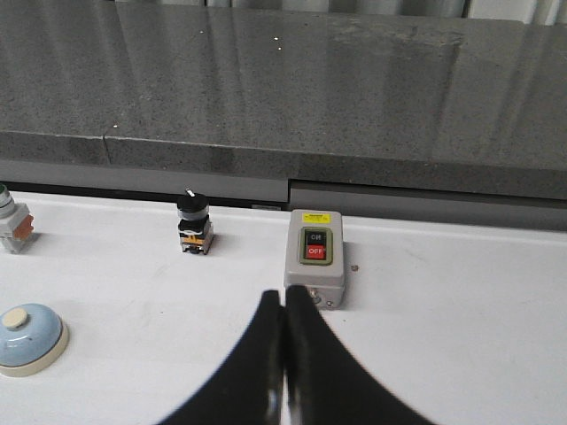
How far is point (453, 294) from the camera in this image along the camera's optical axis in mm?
463

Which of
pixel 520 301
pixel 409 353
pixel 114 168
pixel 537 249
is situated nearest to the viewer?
pixel 409 353

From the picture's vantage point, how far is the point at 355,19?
3.113ft

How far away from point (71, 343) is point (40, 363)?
0.106 feet

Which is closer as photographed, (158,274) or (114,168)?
(158,274)

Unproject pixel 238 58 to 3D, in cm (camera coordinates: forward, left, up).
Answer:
(74.2, 7.1, 24.3)

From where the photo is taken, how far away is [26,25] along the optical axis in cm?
85.5

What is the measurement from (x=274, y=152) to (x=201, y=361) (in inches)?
9.41

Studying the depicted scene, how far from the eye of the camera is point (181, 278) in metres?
0.473

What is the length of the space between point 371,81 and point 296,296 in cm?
62.3

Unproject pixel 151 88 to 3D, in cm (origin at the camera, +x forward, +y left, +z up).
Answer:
(63.3, 18.7, 16.3)

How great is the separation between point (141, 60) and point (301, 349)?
2.391 feet

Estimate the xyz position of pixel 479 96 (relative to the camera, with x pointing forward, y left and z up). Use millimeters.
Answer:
(639, -289, 154)

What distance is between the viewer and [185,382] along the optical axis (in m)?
0.380

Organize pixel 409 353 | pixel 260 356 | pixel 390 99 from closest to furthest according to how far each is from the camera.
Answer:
pixel 260 356, pixel 409 353, pixel 390 99

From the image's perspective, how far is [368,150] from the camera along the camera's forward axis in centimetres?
50.9

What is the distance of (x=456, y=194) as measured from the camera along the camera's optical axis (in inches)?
21.10

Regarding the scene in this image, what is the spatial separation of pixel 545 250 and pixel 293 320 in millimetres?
529

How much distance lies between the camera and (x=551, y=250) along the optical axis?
521 mm

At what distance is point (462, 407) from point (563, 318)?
0.162 metres

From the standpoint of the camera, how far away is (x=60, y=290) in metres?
0.457

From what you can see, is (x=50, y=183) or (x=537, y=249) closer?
(x=537, y=249)

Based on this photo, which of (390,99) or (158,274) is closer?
(158,274)
